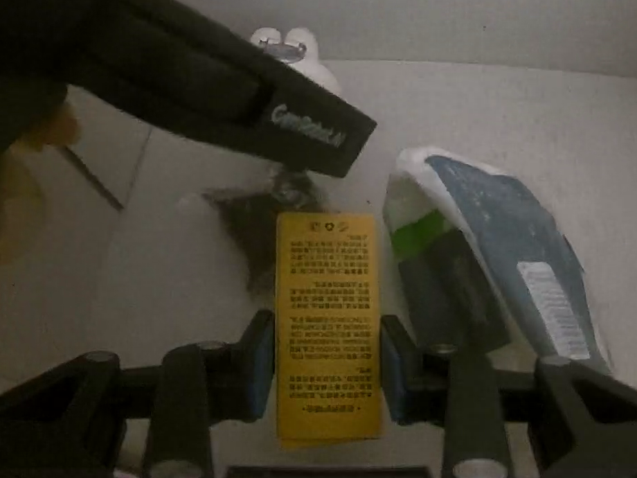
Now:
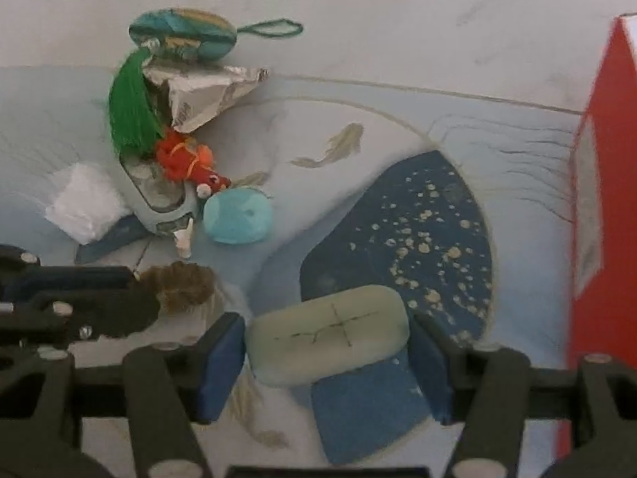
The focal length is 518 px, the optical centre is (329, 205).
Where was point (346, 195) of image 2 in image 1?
out of view
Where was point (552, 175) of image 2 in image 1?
hidden
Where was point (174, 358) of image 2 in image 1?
on the gripper
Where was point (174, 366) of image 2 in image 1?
on the gripper
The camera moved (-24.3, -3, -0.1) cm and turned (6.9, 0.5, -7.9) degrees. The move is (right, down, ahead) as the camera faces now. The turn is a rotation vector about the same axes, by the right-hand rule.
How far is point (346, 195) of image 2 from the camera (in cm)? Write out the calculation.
In image 1: out of view, so can't triangulate
Estimated depth ≈ 30.2 cm
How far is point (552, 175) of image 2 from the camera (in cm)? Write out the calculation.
In image 1: hidden, so can't triangulate
Estimated depth ≈ 29.9 cm
